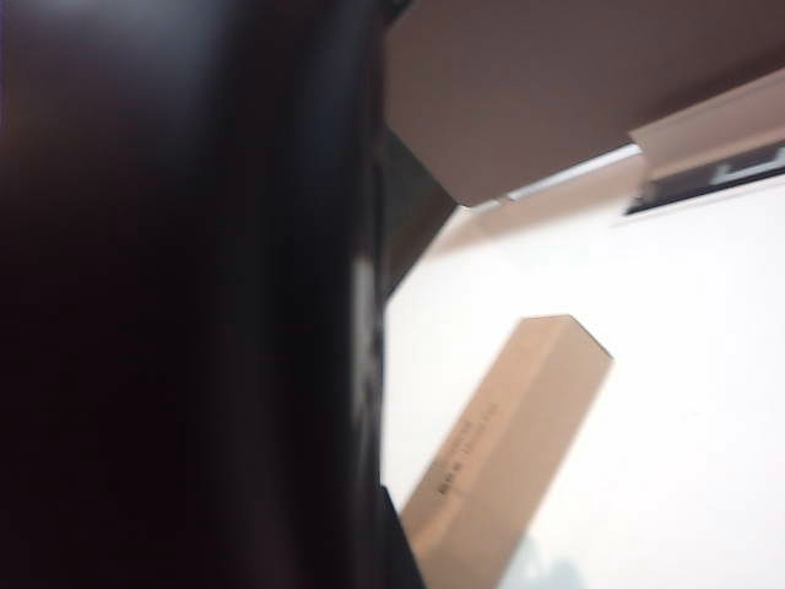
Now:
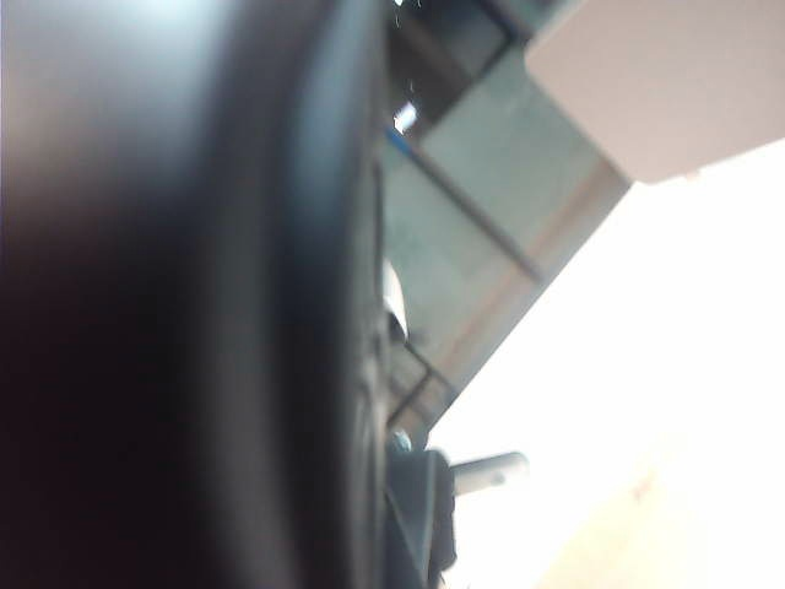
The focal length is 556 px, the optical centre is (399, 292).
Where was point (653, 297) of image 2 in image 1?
[476, 308]
